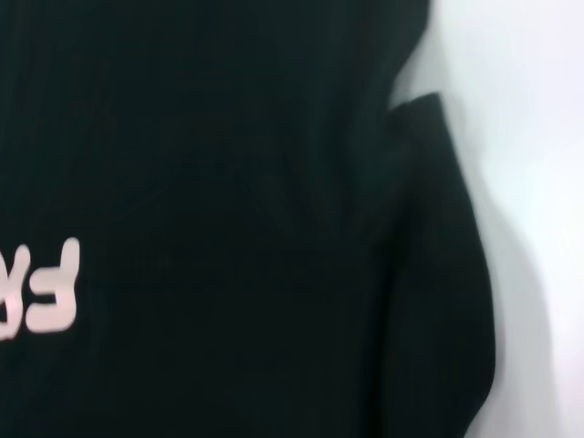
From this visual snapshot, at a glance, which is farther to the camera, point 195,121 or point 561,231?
point 195,121

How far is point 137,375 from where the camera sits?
0.256 m

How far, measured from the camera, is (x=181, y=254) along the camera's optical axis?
0.261 meters

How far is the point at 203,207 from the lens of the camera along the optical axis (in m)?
0.262

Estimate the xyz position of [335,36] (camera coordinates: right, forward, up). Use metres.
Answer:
(0.017, 0.250, 0.083)

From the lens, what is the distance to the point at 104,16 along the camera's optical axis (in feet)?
1.049

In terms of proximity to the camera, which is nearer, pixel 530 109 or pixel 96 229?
pixel 530 109

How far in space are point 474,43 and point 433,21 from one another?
21 millimetres

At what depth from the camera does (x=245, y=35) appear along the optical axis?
0.274m

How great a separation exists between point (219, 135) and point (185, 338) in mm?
97

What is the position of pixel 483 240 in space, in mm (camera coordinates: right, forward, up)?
(70, 208, -7)

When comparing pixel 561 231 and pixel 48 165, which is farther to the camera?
pixel 48 165

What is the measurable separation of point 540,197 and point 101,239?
0.674ft

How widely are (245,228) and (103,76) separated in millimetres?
133

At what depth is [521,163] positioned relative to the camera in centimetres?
20.8

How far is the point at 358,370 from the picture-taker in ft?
0.704

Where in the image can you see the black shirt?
(229,182)

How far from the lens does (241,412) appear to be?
231mm
